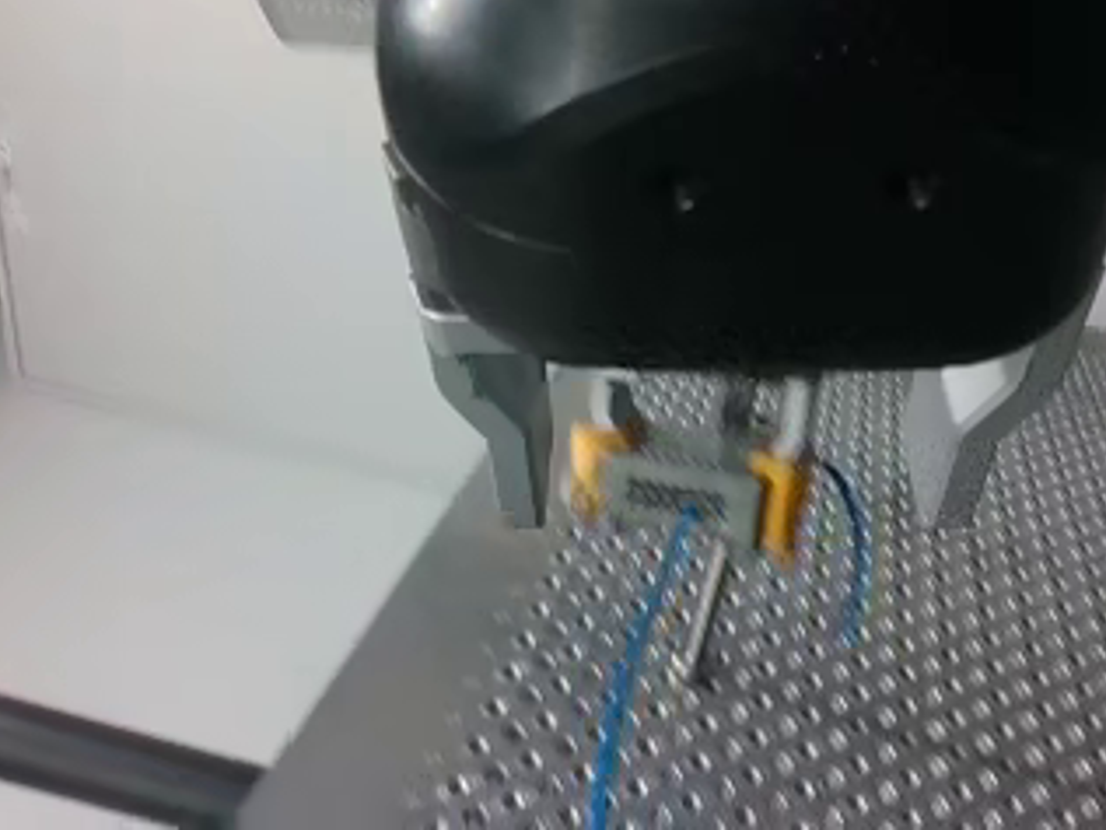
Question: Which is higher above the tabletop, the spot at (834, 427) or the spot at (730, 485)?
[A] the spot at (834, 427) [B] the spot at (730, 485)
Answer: B

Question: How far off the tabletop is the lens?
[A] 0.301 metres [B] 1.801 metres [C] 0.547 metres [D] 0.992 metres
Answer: A

